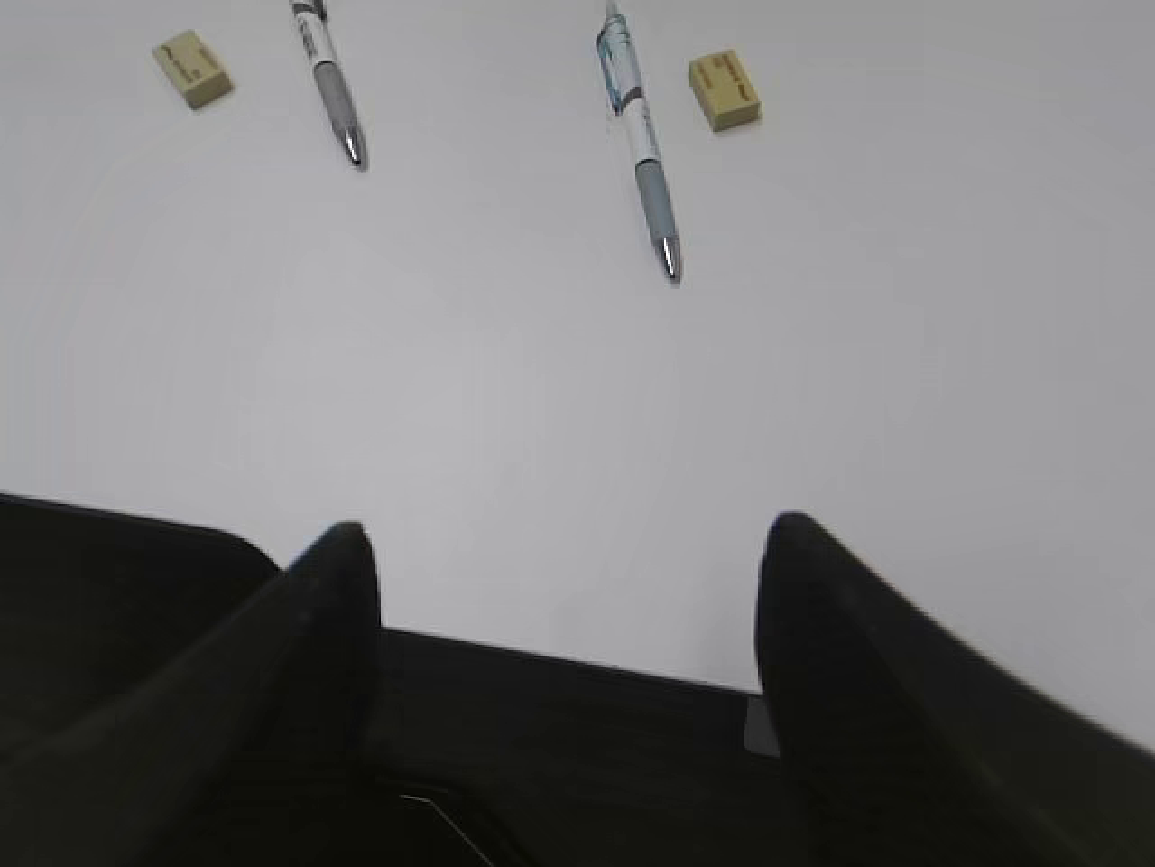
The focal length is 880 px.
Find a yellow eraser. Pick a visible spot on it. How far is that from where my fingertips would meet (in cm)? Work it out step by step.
Where the fingertips would meet: pixel (572, 586), depth ≈ 12.1 cm
Yellow eraser: pixel (728, 98), depth ≈ 38.1 cm
Forward = object depth − fingertip depth = 38.1 − 12.1 = 26.0 cm
Right of the fingertips ≈ 6.4 cm
Down from the fingertips ≈ -15.5 cm
Total distance = √(forward² + right² + down²) = √(26.0² + 6.4² + (-15.5)²) = 30.9 cm
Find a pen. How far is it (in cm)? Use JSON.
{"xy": [616, 46], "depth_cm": 39.7}
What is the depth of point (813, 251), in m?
0.362
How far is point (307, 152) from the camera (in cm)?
39.0
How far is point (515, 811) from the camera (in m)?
0.941
